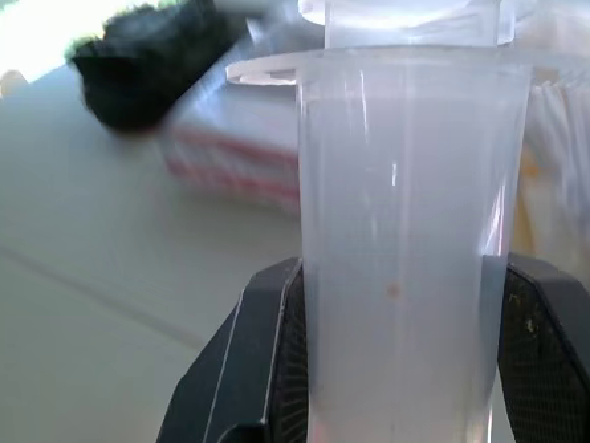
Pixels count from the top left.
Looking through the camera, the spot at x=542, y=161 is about 30.7cm away.
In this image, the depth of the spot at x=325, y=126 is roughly 8.1cm.
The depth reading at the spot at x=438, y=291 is 8.0cm.
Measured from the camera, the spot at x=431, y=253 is 7.9cm away.
